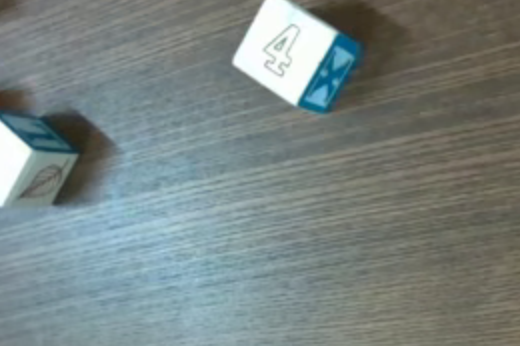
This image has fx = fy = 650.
I'm about to grab the block seen at 297,55. How wide is it in m? Digits only. -> 0.039
What's the range from the camera to the block seen at 297,55 in m? Digits only. -> 0.228
